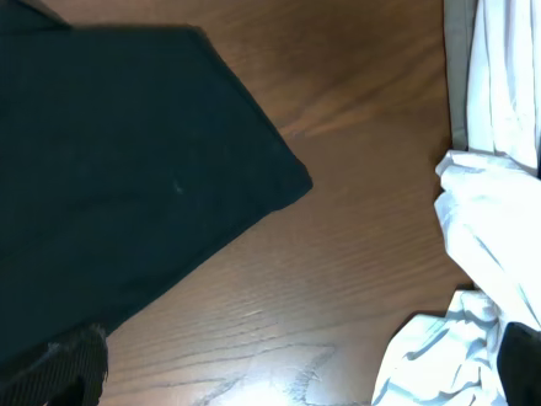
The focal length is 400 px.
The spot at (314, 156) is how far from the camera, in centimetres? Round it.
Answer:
About 34 cm.
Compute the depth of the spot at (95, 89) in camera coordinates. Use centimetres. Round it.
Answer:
About 37 cm.
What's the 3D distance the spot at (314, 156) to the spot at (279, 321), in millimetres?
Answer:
They're about 144 mm apart.
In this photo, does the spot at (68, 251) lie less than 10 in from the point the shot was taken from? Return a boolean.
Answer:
false
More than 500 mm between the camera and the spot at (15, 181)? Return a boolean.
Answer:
false
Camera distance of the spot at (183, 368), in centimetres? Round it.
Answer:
About 34 cm.
